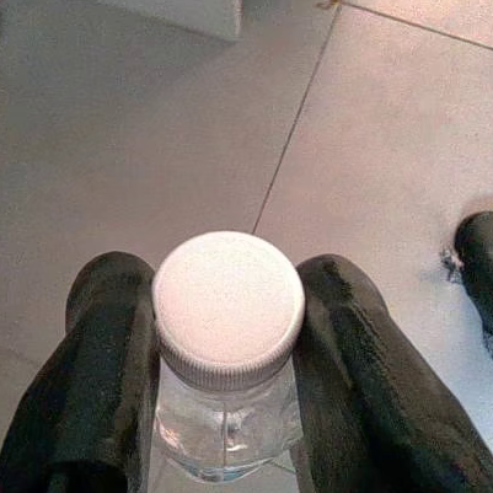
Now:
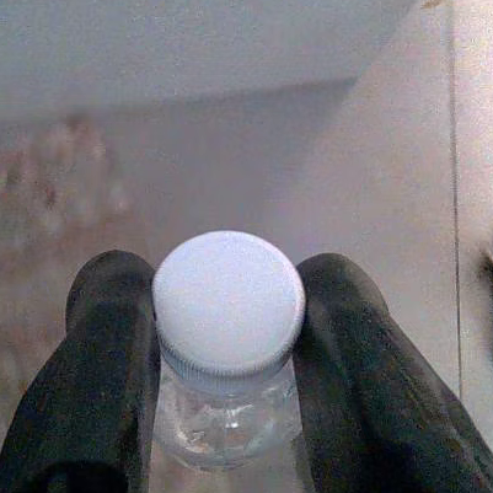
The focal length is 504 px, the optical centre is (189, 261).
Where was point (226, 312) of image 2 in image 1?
moved
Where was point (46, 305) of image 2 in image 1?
out of view
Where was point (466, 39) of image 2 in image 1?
[339, 49]
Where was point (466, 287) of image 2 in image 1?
hidden
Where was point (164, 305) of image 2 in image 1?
moved
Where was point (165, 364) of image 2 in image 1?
moved
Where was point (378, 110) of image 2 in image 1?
[240, 77]
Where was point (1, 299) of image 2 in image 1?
out of view
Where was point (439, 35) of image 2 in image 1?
[319, 35]
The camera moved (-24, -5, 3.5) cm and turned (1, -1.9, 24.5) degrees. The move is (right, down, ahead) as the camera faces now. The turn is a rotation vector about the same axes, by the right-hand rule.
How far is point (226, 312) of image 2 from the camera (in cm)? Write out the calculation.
In image 1: it moved, so can't triangulate
Depth ≈ 8.6 cm
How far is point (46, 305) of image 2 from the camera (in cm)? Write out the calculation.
In image 1: out of view, so can't triangulate
Depth ≈ 68.1 cm
